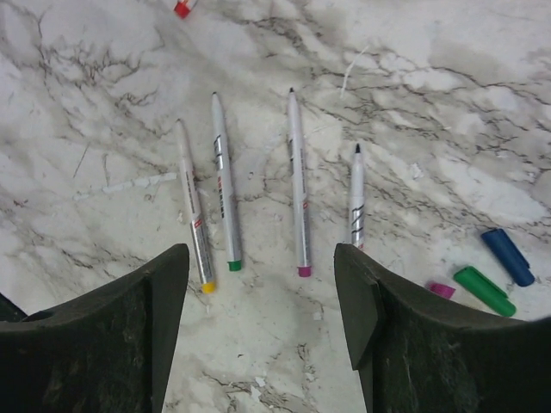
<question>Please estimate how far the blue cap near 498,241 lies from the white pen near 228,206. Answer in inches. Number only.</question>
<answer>7.1</answer>
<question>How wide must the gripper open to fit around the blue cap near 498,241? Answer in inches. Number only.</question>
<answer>0.5</answer>
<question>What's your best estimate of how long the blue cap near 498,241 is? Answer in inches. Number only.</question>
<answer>1.6</answer>
